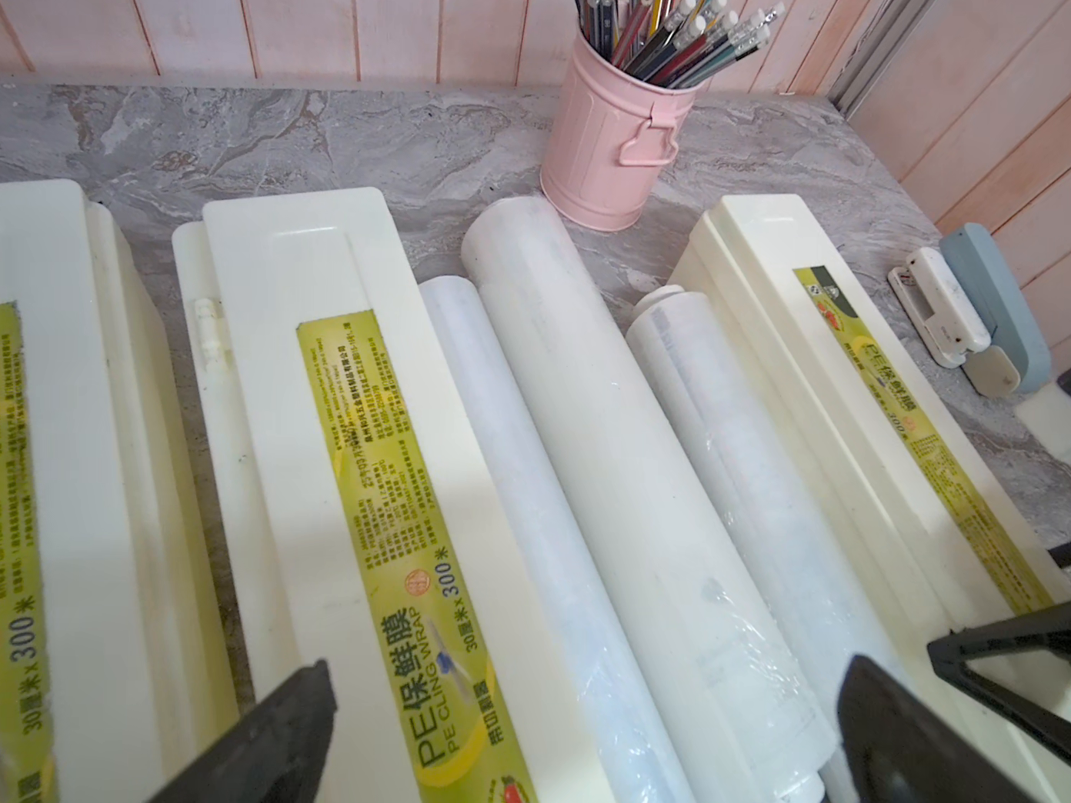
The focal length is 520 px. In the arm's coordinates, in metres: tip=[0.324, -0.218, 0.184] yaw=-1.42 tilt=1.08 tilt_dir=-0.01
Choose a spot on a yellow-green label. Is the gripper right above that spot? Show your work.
Yellow-green label: at (465, 754)
Spot straight below the gripper: (508, 713)
Offset right in the picture ≈ -0.013 m
Offset up in the picture ≈ -0.010 m
Picture right, in the arm's axes = (cos(yaw), sin(yaw)) = (cos(-1.42), sin(-1.42)) = (0.150, -0.989)
Picture up, in the arm's axes = (-sin(yaw), cos(yaw)) = (0.989, 0.150)
Move = offset right × picture right + offset up × picture up = -0.013 × (0.150, -0.989) + (-0.010) × (0.989, 0.150) = (-0.012, 0.011) m
New position = tip + move = (0.324, -0.218) + (-0.012, 0.011) = (0.312, -0.207) m
Length of the move = √((-0.012)² + 0.011²) = 0.016 m
Lined up (within 0.02 m)? 0.016 < 0.02, so yes
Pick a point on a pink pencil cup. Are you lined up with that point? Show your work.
Pink pencil cup: at (614, 139)
Spot straight below the gripper: (508, 713)
Offset right in the picture ≈ 0.047 m
Offset up in the picture ≈ 0.317 m
Picture right, in the arm's axes = (cos(yaw), sin(yaw)) = (cos(-1.42), sin(-1.42)) = (0.150, -0.989)
Picture up, in the arm's axes = (-sin(yaw), cos(yaw)) = (0.989, 0.150)
Move = offset right × picture right + offset up × picture up = 0.047 × (0.150, -0.989) + 0.317 × (0.989, 0.150) = (0.321, 0.001) m
New position = tip + move = (0.324, -0.218) + (0.321, 0.001) = (0.645, -0.217) m
Length of the move = √(0.321² + 0.001²) = 0.321 m
Lined up (within 0.02 m)? 0.321 ≥ 0.02, so no
